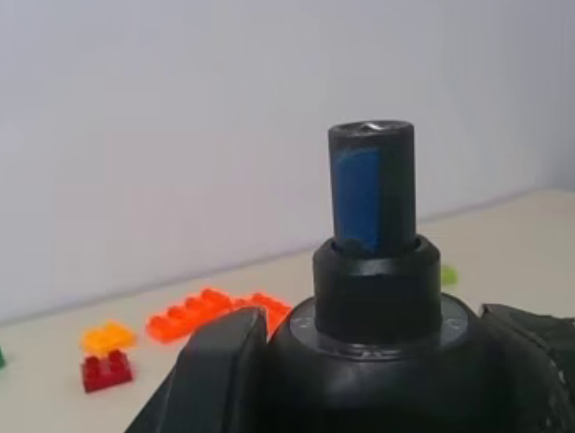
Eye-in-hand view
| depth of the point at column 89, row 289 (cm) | 61.2 |
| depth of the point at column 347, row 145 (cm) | 7.9 |
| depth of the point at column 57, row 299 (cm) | 60.3 |
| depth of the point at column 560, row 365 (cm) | 7.0 |
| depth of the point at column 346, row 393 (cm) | 7.7 |
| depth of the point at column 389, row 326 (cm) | 8.0 |
